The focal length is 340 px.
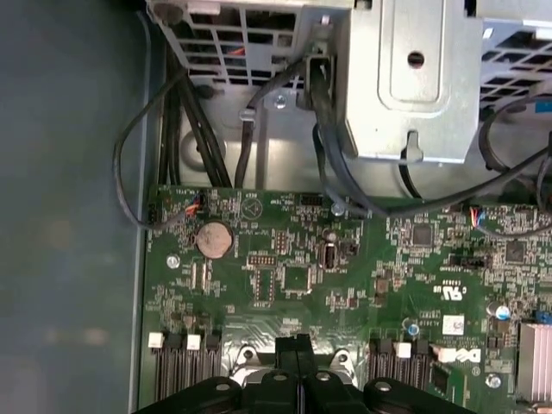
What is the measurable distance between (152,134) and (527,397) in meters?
0.272

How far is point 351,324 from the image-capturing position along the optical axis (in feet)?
0.664

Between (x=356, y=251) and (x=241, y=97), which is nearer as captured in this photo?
(x=356, y=251)

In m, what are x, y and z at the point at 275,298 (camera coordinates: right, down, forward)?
(0.001, 0.052, 0.201)

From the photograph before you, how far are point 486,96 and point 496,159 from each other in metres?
0.040

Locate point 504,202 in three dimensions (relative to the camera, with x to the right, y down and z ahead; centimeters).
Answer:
(14.5, -0.5, 21.4)

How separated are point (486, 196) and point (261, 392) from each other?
0.190m

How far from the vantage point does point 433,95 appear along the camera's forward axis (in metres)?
0.121

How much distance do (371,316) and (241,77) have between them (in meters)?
0.159

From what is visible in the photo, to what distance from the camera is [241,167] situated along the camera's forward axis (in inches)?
8.33

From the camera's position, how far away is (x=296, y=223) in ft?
0.661

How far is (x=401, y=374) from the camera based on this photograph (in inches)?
7.83

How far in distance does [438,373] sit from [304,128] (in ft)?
0.530

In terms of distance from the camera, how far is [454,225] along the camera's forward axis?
0.204 m

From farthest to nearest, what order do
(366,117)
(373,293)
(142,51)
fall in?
(373,293)
(142,51)
(366,117)

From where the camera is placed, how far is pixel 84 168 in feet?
0.437

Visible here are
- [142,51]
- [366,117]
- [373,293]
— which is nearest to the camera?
[366,117]

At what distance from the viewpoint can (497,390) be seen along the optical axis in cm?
20.5

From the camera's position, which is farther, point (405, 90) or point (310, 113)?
point (310, 113)

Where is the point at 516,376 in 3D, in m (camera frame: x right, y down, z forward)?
(0.147, 0.101, 0.206)

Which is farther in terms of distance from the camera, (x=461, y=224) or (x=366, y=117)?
(x=461, y=224)

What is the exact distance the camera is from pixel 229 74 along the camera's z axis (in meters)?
0.191

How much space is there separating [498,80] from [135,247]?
0.214 meters
